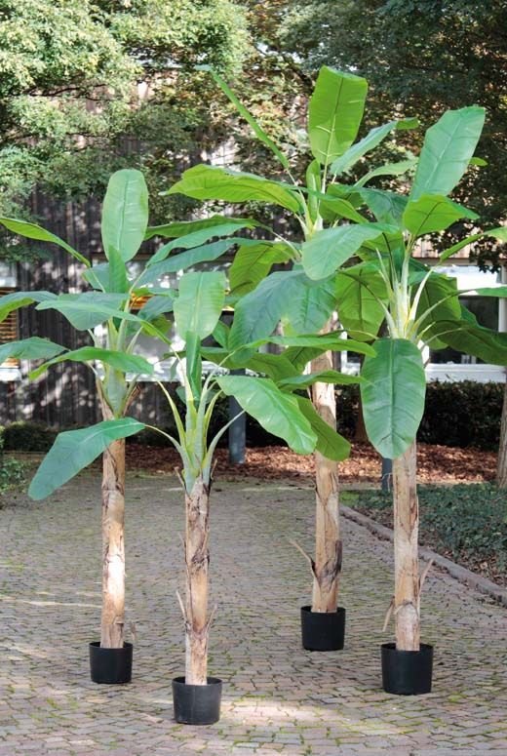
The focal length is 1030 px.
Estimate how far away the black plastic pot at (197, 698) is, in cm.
499.6
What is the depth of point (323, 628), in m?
6.406
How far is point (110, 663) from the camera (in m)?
5.652
